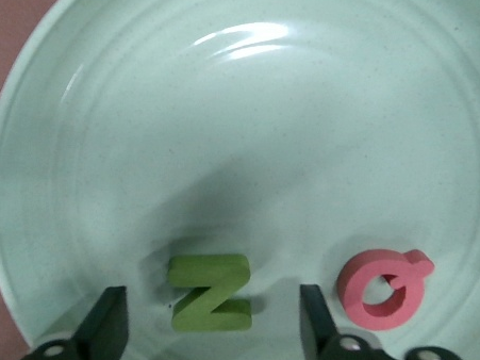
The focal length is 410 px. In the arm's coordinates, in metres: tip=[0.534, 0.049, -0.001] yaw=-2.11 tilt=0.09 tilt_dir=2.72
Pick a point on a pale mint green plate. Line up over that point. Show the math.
Pale mint green plate: pixel (293, 83)
Where the gripper would land: (212, 301)
Gap right in the picture ≈ 0.030 m
Gap up in the picture ≈ 0.086 m
Picture right, in the arm's axes = (cos(yaw), sin(yaw)) = (cos(-2.11), sin(-2.11)) = (-0.513, -0.858)
Picture up, in the arm's axes = (-sin(yaw), cos(yaw)) = (0.858, -0.513)
Move = gap right × picture right + gap up × picture up = 0.030 × (-0.513, -0.858) + 0.086 × (0.858, -0.513) = (0.058, -0.070) m
New position = tip + move = (0.534, 0.049) + (0.058, -0.070) = (0.592, -0.021) m
Length of the move = √(0.058² + (-0.070)²) = 0.091 m
Lined up already (within 0.02 m)? 0.091 ≥ 0.02, so no
